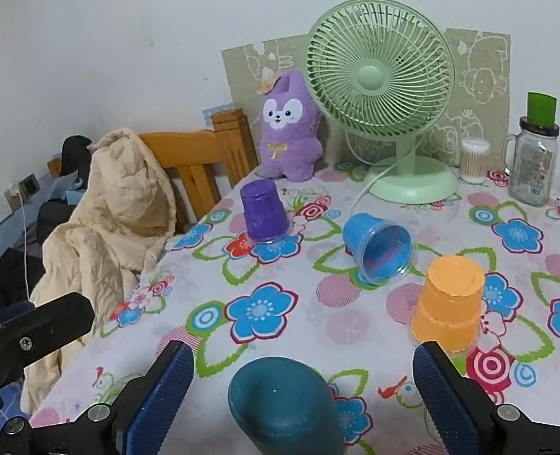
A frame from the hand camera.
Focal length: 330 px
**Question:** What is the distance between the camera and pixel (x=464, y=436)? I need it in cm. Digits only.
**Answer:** 6.3

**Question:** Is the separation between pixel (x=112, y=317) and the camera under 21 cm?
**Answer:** no

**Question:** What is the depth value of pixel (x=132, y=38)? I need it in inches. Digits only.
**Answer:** 28.0

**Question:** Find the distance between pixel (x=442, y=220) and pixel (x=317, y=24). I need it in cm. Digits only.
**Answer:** 34.0

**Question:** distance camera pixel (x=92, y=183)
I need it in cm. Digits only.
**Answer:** 74.2

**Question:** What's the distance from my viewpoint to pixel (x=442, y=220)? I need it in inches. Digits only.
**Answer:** 17.6

